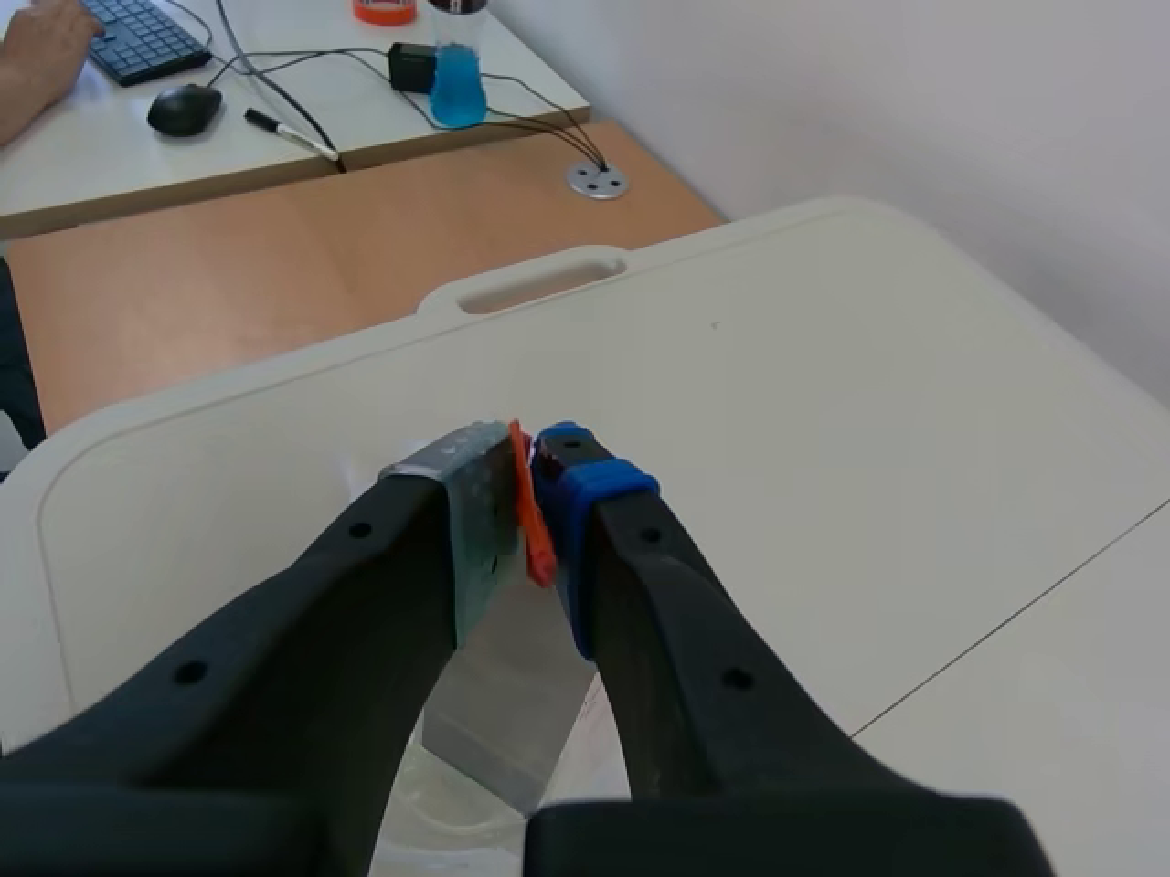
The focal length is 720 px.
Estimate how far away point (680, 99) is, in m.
0.84
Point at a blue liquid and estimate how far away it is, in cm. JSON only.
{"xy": [457, 95], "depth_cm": 86.4}
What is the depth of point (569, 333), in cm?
36.9
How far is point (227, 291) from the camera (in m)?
0.67
